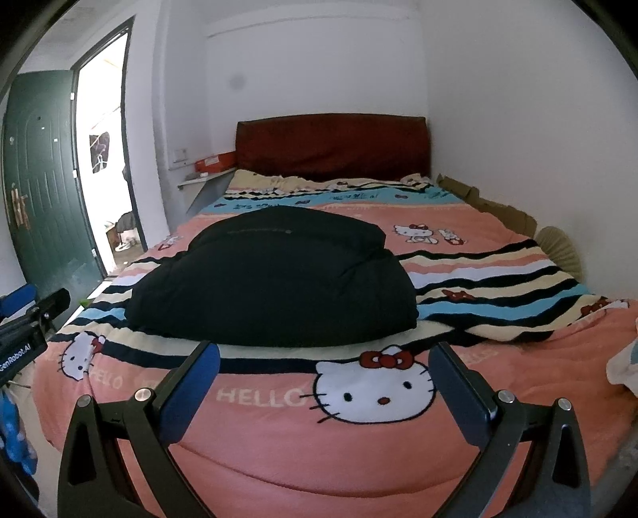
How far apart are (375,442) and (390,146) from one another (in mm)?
1831

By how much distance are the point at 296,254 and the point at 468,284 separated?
0.410m

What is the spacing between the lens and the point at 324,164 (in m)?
1.657

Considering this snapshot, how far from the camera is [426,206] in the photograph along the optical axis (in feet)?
3.790

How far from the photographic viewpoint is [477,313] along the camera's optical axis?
14.73 inches

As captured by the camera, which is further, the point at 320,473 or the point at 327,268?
the point at 327,268

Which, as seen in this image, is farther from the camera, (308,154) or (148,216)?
(308,154)

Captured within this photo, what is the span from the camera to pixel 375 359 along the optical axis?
1.059 ft

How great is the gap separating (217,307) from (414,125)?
187.6 cm

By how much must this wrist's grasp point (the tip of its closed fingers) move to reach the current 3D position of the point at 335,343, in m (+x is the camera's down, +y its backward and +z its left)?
(0.069, -0.216, -0.016)

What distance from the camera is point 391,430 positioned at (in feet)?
0.687

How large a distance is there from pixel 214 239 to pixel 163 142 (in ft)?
4.367

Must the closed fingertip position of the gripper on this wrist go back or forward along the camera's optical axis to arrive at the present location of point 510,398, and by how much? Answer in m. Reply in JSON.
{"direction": "back", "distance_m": 0.071}

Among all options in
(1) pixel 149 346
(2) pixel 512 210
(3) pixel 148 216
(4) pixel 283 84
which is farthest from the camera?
(4) pixel 283 84

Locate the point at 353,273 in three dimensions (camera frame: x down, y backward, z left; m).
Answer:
(0.005, -0.373, -0.045)

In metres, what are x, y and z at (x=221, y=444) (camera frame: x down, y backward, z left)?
(0.184, -0.195, 0.108)

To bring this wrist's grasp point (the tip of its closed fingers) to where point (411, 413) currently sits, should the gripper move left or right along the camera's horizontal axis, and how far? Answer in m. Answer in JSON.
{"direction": "right", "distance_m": 0.095}

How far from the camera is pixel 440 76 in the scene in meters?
1.167

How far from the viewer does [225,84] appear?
1.474m

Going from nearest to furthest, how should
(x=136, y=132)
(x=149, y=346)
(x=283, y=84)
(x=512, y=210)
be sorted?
(x=149, y=346)
(x=512, y=210)
(x=136, y=132)
(x=283, y=84)

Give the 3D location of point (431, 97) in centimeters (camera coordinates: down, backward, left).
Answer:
(-131.7, -140.0, -82.0)

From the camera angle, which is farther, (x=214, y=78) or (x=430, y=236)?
(x=214, y=78)

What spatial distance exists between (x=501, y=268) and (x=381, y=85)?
1.707 meters

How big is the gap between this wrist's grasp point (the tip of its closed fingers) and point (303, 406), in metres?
0.166

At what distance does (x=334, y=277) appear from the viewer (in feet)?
1.180

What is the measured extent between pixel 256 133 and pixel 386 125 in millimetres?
972

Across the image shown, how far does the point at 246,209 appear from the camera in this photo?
48.62 inches
